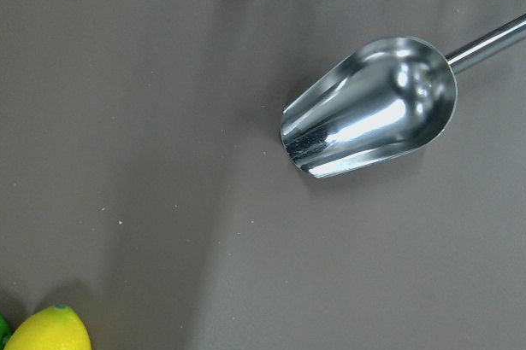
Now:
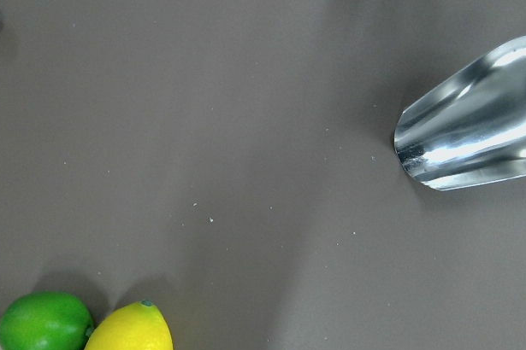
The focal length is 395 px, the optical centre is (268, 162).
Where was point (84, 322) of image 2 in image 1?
[0, 330]
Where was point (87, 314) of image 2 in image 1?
[4, 323]
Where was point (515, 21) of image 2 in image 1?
[380, 23]
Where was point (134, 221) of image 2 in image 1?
[45, 230]
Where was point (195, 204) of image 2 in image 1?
[103, 208]
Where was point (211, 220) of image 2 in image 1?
[120, 223]
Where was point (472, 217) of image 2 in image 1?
[353, 198]
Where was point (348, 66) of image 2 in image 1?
[237, 70]
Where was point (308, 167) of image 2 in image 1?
[207, 166]
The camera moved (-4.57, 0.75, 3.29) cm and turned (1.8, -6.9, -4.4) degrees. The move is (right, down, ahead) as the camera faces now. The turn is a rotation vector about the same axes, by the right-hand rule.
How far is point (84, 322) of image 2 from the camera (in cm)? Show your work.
Same point in image 1: (0, 330)
Lens distortion: small
With the camera's turn undone = (0, 330) rotated by (-1.8, 6.9, 4.4) degrees = (50, 314)
Parallax in x = 50 - 84 = -34 px
Pixels from centre = 50 - 268 = -218 px
Depth = (focal length * move right - pixels from centre * move ahead) / parallax = (395 * (-4.57) - (-218) * 3.29) / (-34) = (-1805.15 - (-717.22)) / (-34) = -1087.93 / (-34) = 32.0 cm
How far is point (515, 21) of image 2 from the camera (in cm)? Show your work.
Same point in image 1: (380, 23)
Lens distortion: small
With the camera's turn undone = (380, 23) rotated by (-1.8, 6.9, 4.4) degrees = (442, 42)
Parallax in x = 442 - 515 = -73 px
Pixels from centre = 442 - 268 = 174 px
Depth = (focal length * move right - pixels from centre * move ahead) / parallax = (395 * (-4.57) - 174 * 3.29) / (-73) = (-1805.15 - 572.46) / (-73) = -2377.61 / (-73) = 32.6 cm
